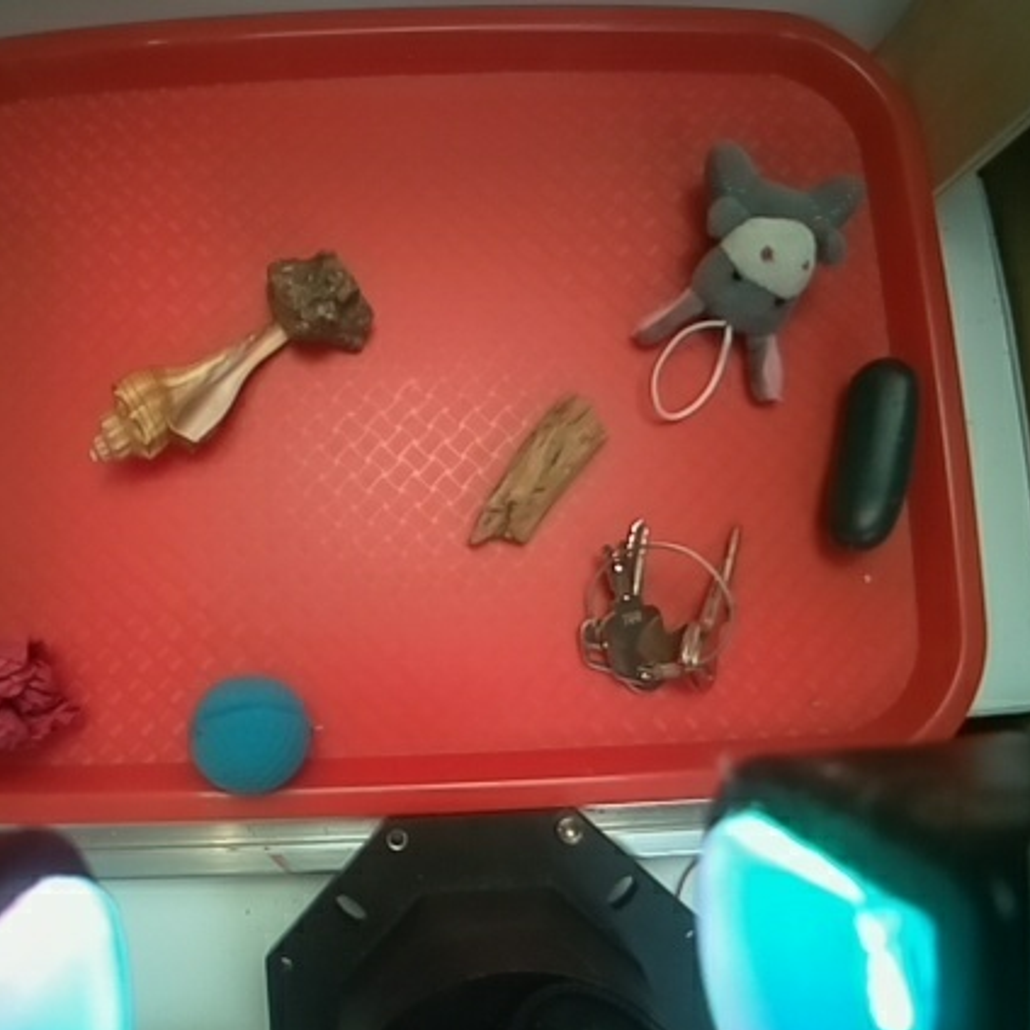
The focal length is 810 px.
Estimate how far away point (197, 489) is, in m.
0.288
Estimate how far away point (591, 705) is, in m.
0.287
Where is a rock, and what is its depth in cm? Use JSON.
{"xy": [321, 297], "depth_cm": 27.7}
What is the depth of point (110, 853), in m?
0.284
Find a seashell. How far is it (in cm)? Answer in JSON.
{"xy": [180, 402], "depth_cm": 27.8}
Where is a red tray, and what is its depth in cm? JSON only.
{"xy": [409, 74], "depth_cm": 30.4}
